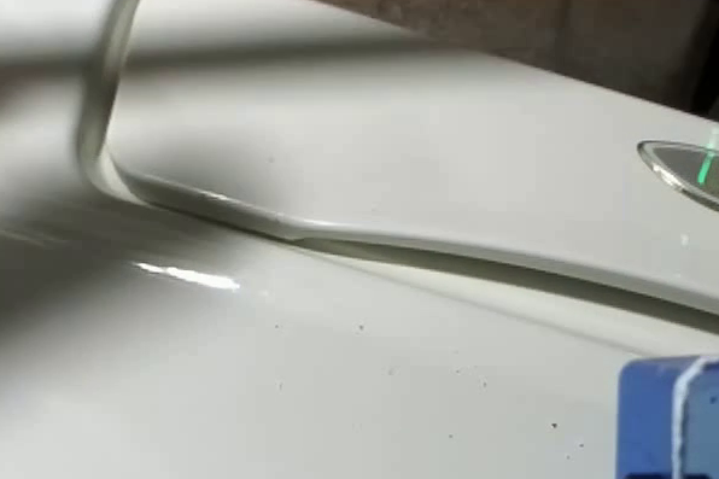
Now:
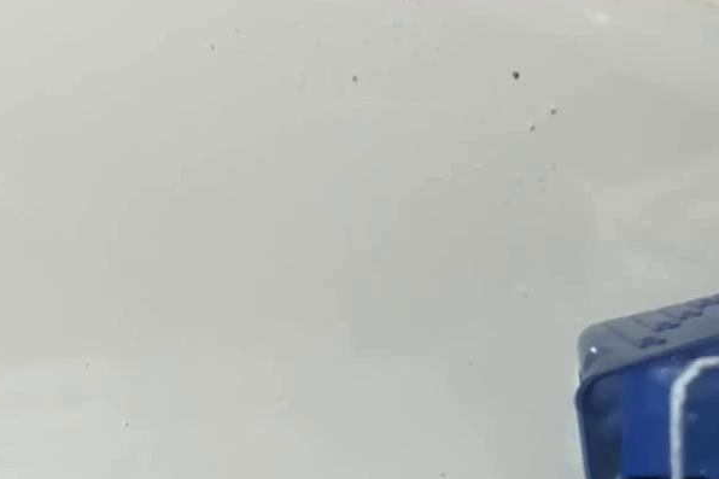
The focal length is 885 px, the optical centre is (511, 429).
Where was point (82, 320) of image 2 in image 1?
out of view
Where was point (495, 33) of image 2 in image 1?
[540, 397]
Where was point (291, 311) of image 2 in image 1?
out of view
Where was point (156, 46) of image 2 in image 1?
[327, 424]
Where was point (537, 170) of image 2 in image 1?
out of view
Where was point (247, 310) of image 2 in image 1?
out of view
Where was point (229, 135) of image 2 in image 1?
[371, 475]
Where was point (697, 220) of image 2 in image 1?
out of view
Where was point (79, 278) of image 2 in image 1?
out of view
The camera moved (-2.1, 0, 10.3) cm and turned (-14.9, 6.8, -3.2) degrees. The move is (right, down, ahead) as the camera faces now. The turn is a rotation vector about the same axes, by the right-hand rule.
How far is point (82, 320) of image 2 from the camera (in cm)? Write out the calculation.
Same point in image 1: out of view, so can't triangulate
Depth by eye ≈ 22.9 cm
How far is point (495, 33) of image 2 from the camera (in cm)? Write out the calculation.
Same point in image 1: (540, 397)
Lens distortion: small
Corrected for the turn = (540, 397) rotated by (14.9, -6.8, 3.2) degrees = (442, 157)
Disparity in y = 157 - 33 = 124 px
Pixels from centre = 157 - 429 = -272 px
Depth = (focal length · move down - pixels from centre · move ahead) / disparity = (885 · 0 - (-272) · 10.3) / 124 = (0 - (-2801.6)) / 124 = 2801.6 / 124 = 22.6 cm
